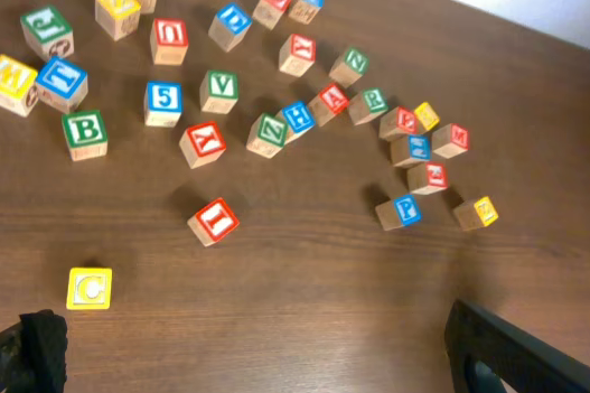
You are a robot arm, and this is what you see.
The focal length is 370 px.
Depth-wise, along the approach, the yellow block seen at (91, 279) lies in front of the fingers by 147 millimeters.
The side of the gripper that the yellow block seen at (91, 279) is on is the left.
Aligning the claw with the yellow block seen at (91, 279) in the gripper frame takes 115 millimeters left and 101 millimeters down.
